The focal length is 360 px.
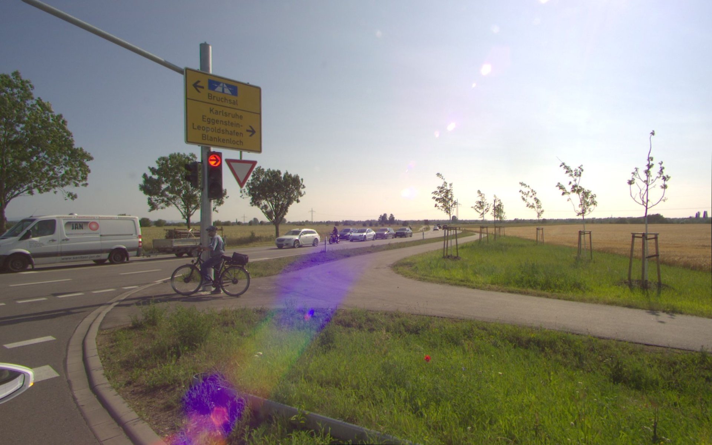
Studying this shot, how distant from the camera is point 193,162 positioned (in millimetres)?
36949

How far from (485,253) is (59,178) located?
100ft

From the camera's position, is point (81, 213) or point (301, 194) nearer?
point (81, 213)

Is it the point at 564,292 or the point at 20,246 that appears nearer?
the point at 564,292

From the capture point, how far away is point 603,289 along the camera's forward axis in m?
11.2

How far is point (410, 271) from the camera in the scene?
1526cm

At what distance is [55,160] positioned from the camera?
3015 centimetres

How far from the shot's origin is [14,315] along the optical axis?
21.5 ft

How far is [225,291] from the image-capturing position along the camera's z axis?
341 inches

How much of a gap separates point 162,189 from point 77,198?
383 inches

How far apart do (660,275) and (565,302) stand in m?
9.42

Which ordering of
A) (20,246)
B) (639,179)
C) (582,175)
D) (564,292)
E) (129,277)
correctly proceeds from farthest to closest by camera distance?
(582,175), (20,246), (639,179), (129,277), (564,292)

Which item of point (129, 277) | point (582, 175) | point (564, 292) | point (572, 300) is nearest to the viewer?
point (572, 300)

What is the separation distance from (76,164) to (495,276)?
101ft

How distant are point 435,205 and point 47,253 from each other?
61.1 feet

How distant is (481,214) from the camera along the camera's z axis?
32913mm

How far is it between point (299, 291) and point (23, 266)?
12.8 meters

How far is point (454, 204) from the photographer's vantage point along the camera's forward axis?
21.1 meters

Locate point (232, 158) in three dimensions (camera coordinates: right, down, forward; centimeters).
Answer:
(-337, -184, 988)

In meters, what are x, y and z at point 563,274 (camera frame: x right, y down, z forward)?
(7.43, 1.57, 13.06)

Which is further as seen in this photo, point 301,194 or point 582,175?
point 301,194

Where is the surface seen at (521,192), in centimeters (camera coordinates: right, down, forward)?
(1662, -355, 3668)

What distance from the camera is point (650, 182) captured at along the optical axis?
12.2 metres
